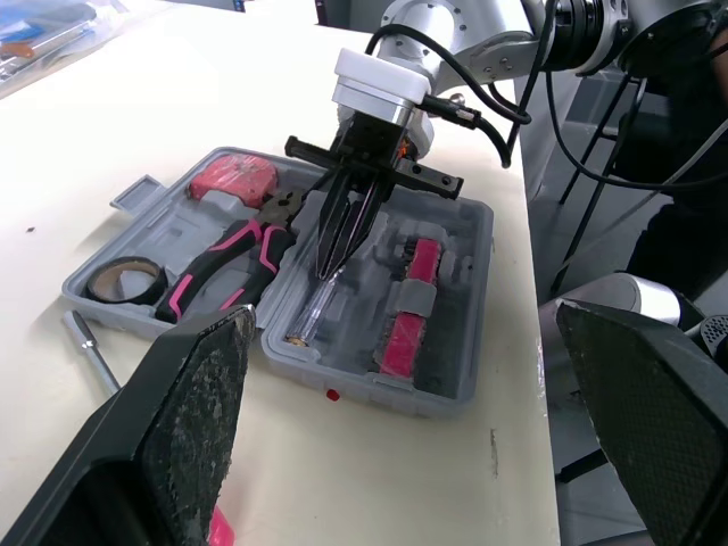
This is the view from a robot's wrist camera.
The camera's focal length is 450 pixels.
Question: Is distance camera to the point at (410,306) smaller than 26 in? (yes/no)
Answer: yes

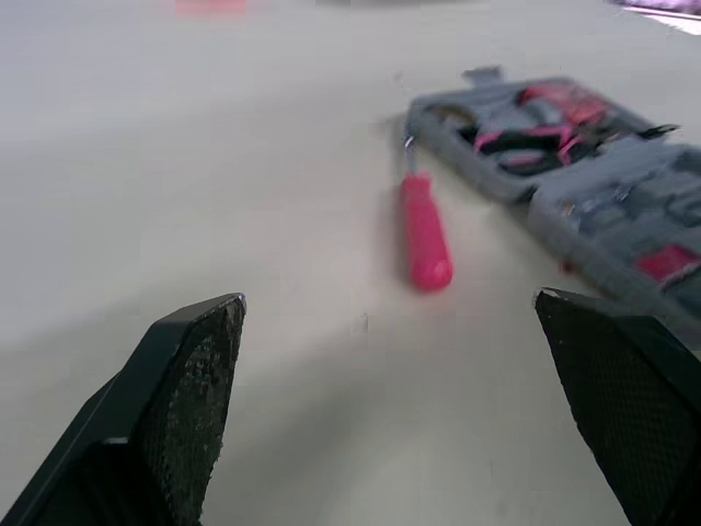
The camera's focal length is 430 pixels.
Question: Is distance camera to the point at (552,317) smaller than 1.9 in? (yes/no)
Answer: no

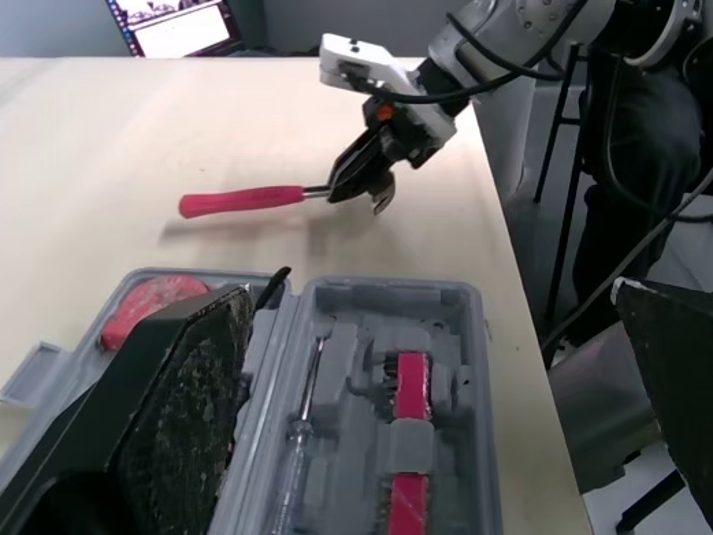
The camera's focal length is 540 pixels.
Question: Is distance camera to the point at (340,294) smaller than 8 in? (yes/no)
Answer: no

